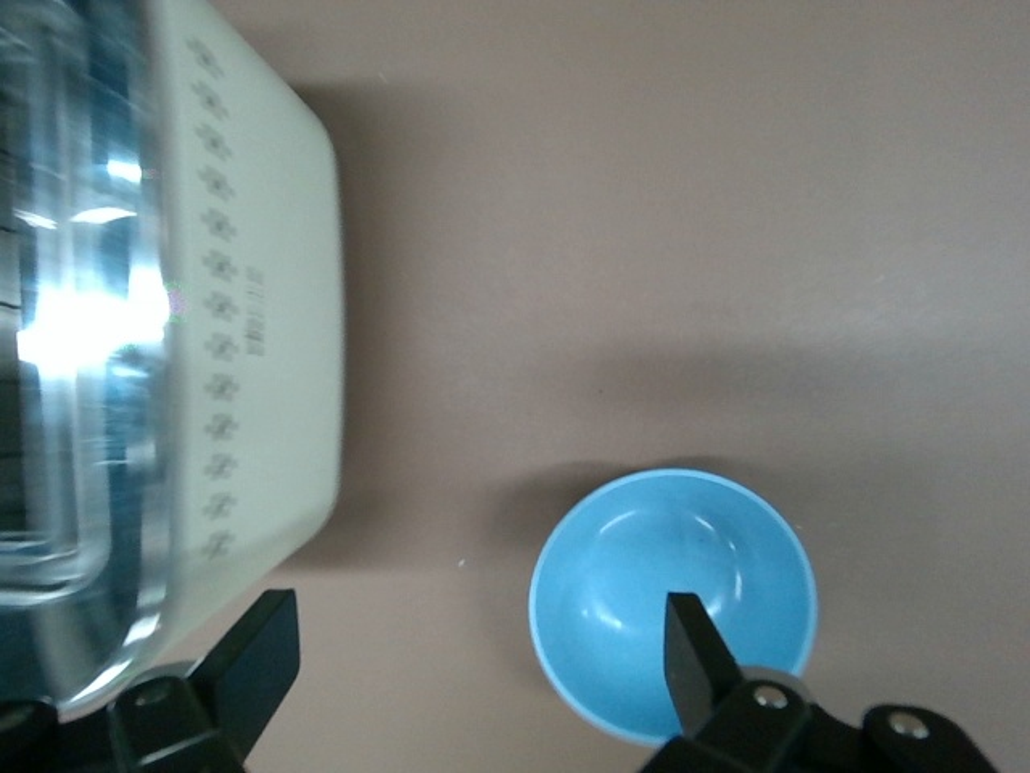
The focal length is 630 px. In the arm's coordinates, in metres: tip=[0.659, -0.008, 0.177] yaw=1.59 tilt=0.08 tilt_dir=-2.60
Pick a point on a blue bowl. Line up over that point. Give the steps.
Blue bowl: at (655, 532)
Spot straight below the gripper: (514, 501)
Offset right in the picture: about 0.074 m
Offset up in the picture: about -0.015 m
Picture right, in the arm's axes = (cos(yaw), sin(yaw)) = (cos(1.59), sin(1.59)) = (-0.019, 1.000)
Picture up, in the arm's axes = (-sin(yaw), cos(yaw)) = (-1.000, -0.019)
Move = offset right * picture right + offset up * picture up = 0.074 * (-0.019, 1.000) + (-0.015) * (-1.000, -0.019) = (0.014, 0.074) m
Goal = tip + move = (0.659, -0.008) + (0.014, 0.074) = (0.673, 0.066) m
Distance to move = sqrt(0.014^2 + 0.074^2) = 0.075 m
Lined up before moving (within 0.02 m)? 0.075 >= 0.02, so no
